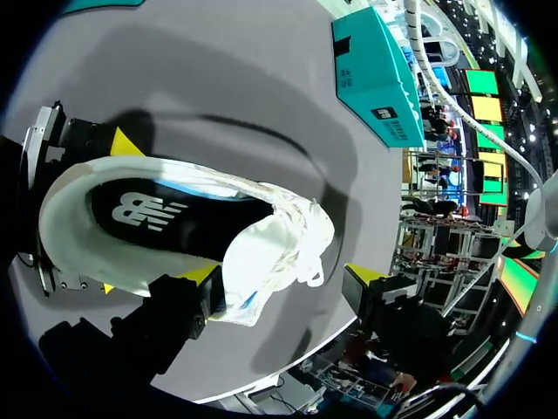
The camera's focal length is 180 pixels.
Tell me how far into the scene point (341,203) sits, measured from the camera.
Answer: 357 millimeters.
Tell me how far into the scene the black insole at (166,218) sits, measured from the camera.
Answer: 123 millimeters.
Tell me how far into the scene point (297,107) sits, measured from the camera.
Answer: 260 millimeters.
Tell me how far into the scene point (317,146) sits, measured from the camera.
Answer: 296 millimeters.
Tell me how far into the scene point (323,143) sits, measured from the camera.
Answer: 306 millimeters.
